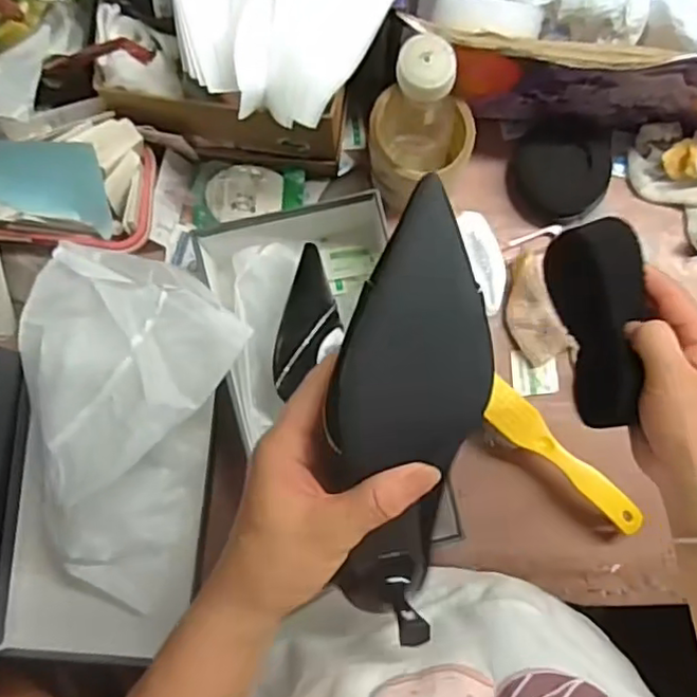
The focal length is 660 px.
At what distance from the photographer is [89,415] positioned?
53.1 cm

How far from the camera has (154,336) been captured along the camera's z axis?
546mm

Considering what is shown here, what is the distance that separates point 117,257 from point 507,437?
365 millimetres

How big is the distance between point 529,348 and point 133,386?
1.160ft

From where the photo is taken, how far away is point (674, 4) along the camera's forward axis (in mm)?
540

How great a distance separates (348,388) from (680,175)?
1.608ft

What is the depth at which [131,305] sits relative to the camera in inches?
21.79

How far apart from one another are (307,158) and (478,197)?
0.17m

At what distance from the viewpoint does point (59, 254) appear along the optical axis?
575 mm

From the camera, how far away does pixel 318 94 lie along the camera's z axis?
20.64 inches

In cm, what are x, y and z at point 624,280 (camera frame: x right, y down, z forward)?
(16.3, -3.8, 38.1)

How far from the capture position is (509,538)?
1.979 feet

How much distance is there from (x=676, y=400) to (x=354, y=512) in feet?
0.63

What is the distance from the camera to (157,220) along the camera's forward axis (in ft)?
2.07

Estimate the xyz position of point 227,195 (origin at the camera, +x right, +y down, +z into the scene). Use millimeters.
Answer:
(-105, -134, 636)

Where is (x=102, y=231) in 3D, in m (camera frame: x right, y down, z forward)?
(-0.199, -0.091, 0.582)

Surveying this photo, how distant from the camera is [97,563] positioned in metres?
0.57
